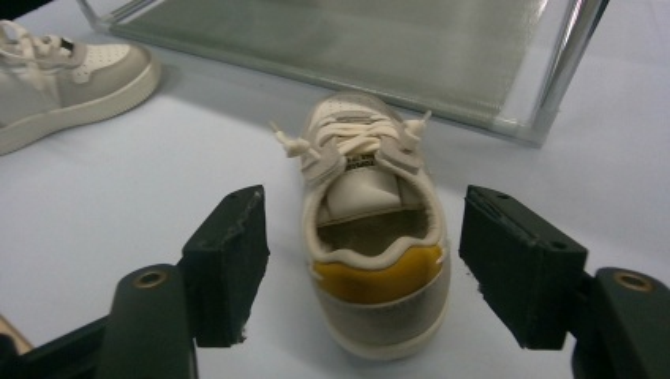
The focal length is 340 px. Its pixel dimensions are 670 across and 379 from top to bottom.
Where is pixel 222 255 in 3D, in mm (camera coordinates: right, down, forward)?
(-22, 13, 68)

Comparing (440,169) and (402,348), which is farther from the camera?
(440,169)

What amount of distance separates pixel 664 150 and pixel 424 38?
0.20 meters

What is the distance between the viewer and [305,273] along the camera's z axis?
0.19m

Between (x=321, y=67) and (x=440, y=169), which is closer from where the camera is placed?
(x=440, y=169)

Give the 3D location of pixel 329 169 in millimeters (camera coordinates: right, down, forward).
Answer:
(-2, -8, 145)

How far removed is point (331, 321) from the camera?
143 mm

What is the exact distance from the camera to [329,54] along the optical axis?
319mm

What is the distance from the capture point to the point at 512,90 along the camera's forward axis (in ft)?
0.86

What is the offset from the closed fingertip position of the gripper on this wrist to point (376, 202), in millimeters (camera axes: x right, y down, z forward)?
(9, -1, 32)

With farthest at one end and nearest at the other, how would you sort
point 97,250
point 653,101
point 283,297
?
1. point 653,101
2. point 97,250
3. point 283,297

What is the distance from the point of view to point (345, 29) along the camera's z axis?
0.34m

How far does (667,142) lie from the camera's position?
0.22m

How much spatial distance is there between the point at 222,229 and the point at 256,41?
0.32 m

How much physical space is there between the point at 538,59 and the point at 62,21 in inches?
21.38

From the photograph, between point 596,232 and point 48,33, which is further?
point 48,33

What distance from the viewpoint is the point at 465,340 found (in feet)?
0.52

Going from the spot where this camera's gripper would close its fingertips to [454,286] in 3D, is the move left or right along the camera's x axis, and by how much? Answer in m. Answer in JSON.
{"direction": "right", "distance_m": 0.053}

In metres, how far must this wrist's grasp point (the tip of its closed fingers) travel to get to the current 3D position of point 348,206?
0.03

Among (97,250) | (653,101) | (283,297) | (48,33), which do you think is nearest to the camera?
(283,297)

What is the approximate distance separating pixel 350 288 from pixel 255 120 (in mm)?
187

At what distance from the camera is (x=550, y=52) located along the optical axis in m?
0.28

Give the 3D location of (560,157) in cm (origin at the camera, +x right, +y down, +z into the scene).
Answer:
(14.5, -2.0, 21.9)

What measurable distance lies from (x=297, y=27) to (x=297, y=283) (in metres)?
0.28

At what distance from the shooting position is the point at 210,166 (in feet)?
0.81

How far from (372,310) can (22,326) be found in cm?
19.6

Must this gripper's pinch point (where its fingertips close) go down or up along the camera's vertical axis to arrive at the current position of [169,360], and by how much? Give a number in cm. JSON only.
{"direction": "down", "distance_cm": 1.7}
